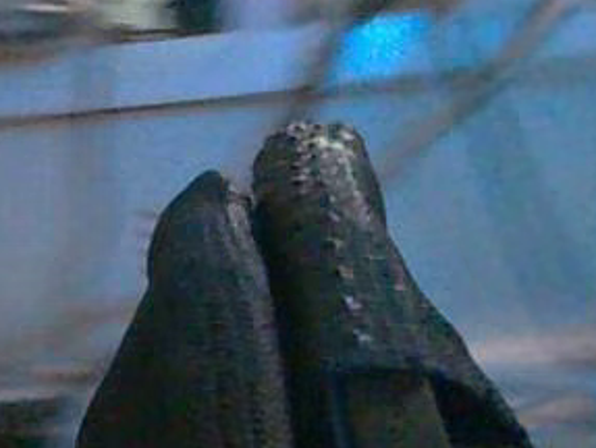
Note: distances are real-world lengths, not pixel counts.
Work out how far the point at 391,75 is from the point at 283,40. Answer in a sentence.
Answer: Going straight from the point at 391,75 to the point at 283,40 covers 6.2 centimetres.
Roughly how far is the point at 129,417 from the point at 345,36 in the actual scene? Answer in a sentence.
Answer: The real-world distance between the point at 129,417 and the point at 345,36 is approximately 40.2 centimetres.
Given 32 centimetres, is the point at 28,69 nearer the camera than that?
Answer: No
